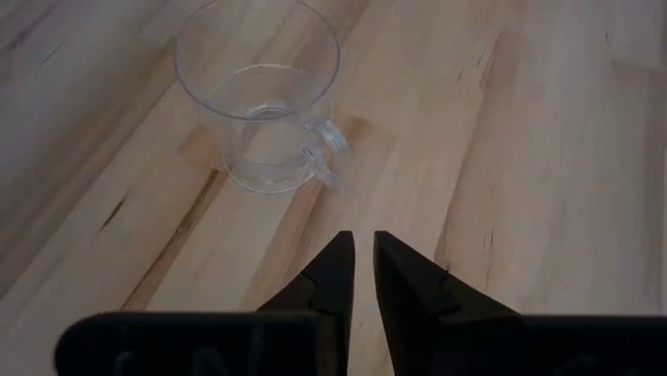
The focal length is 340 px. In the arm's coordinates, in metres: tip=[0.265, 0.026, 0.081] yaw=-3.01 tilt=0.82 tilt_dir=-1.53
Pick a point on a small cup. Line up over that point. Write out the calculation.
Small cup: at (259, 99)
Where the gripper would land: (338, 298)
Gap right in the picture ≈ -0.056 m
Gap up in the picture ≈ 0.131 m
Picture right, in the arm's axes = (cos(yaw), sin(yaw)) = (cos(-3.01), sin(-3.01)) = (-0.991, -0.131)
Picture up, in the arm's axes = (-sin(yaw), cos(yaw)) = (0.131, -0.991)
Move = gap right × picture right + gap up × picture up = -0.056 × (-0.991, -0.131) + 0.131 × (0.131, -0.991) = (0.073, -0.122) m
Goal = tip + move = (0.265, 0.026) + (0.073, -0.122) = (0.338, -0.096) m
Length of the move = √(0.073² + (-0.122)²) = 0.142 m
Lined up to begin with (within 0.02 m)? 0.142 ≥ 0.02, so no
